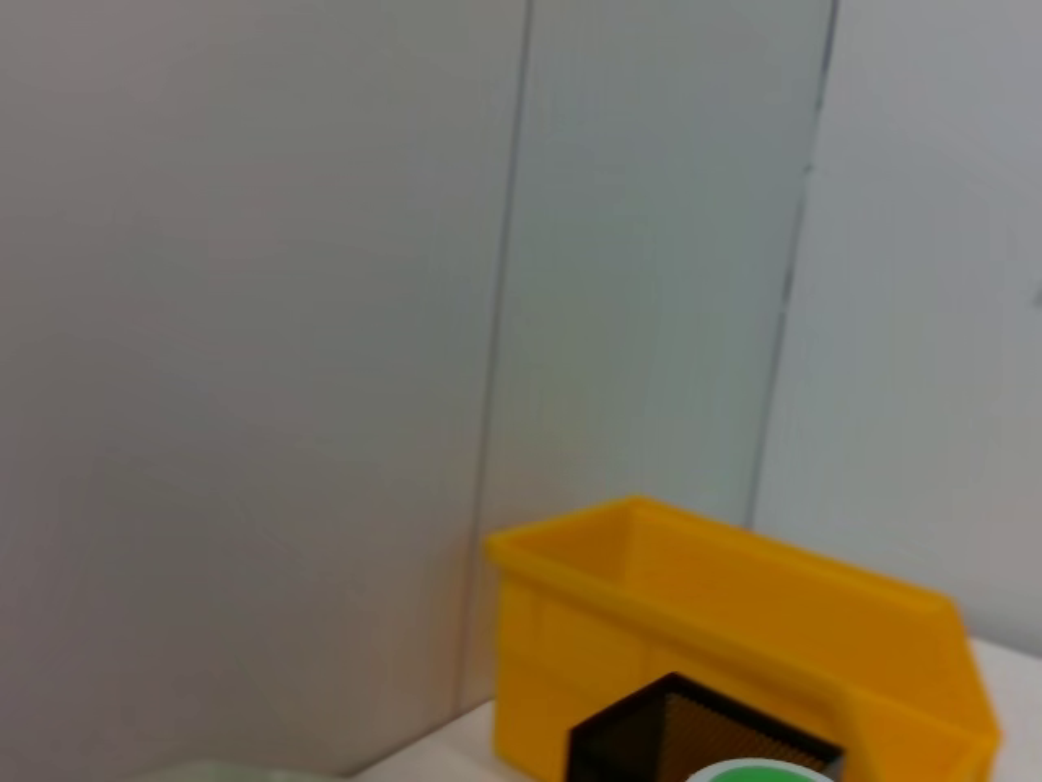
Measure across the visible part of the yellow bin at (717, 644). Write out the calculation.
Physical span ≈ 22.3 cm
Opposite edges: (500, 640), (966, 640)
Span in pixels = 966 − 500 = 466 px
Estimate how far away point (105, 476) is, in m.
0.344
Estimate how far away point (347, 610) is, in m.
0.458
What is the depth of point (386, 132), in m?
0.416
